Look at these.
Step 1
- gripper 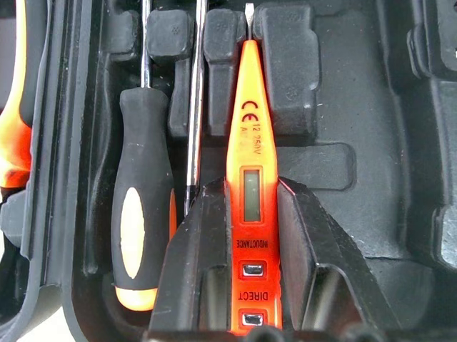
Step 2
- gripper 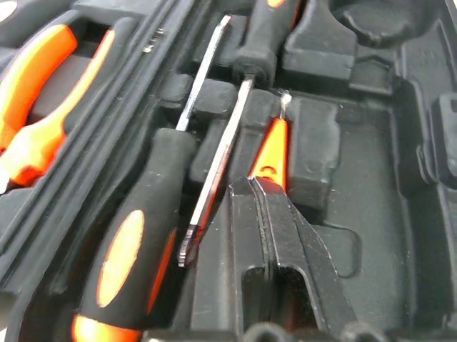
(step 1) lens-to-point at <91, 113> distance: 11 centimeters
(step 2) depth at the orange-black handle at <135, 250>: 9 centimeters
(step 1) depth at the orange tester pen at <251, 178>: 9 centimeters
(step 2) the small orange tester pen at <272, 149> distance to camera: 11 centimeters
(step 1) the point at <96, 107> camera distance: 11 centimeters
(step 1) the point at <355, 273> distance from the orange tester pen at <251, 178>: 4 centimeters
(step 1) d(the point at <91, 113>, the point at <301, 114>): 8 centimeters
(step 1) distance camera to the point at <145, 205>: 10 centimeters
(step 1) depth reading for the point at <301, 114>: 10 centimeters
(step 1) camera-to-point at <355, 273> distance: 6 centimeters
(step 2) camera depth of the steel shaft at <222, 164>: 11 centimeters
